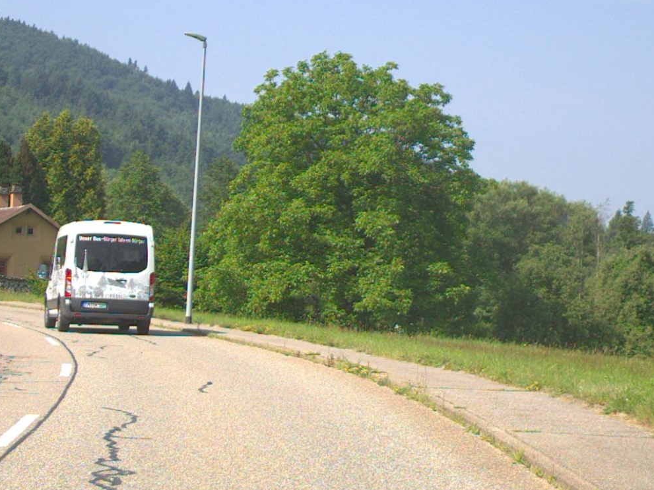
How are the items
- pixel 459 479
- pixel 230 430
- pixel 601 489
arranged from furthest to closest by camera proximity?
pixel 230 430, pixel 459 479, pixel 601 489

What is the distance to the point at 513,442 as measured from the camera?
58.1 ft

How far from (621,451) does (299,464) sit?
2.43 meters

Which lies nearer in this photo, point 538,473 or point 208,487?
point 208,487

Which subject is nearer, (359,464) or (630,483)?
(630,483)

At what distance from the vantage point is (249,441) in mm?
17986

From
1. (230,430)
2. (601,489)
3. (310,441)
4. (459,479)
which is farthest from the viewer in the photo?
(230,430)

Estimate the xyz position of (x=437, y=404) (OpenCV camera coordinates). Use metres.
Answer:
(1.12, 1.62, 23.15)

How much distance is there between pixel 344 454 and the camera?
1696 centimetres

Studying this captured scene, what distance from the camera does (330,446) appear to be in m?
17.7

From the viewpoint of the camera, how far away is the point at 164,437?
1844cm

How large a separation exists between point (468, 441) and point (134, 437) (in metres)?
2.74

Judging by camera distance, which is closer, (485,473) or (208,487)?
(208,487)

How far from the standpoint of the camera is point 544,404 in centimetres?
2203

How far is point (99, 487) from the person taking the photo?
14.2 metres

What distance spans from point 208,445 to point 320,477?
2.64 meters

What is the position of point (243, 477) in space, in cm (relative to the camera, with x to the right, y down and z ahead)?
(-57, 156, 1525)

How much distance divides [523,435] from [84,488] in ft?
16.0

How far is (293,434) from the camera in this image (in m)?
18.9

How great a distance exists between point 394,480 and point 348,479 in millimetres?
310

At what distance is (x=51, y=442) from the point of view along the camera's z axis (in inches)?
693

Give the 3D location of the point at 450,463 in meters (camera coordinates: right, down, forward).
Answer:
(0.89, 1.56, 16.23)

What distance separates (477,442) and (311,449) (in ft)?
5.21
